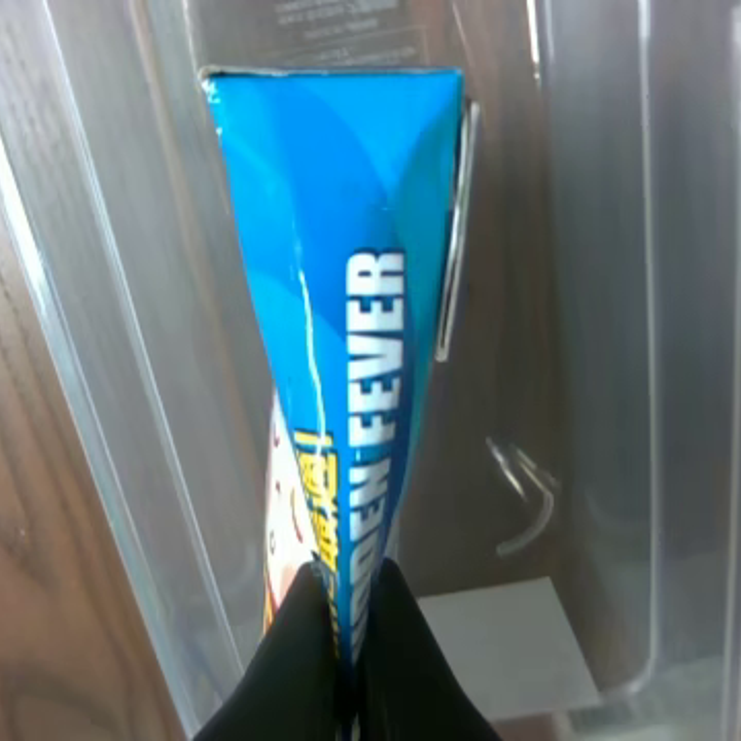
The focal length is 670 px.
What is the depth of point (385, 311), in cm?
6.5
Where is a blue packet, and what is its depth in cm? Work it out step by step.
Position in the image: (338, 136)
Endpoints: (333, 73), (333, 634)
Apparent span = 634 - 73 = 561 px
Real span ≈ 5.7 cm
Distance = focal length · real span / apparent span = 670 · 5.7 / 561 = 6.8 cm
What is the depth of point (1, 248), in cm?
21.7
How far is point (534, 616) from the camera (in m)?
0.268
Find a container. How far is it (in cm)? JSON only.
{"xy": [575, 523], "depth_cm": 25.4}
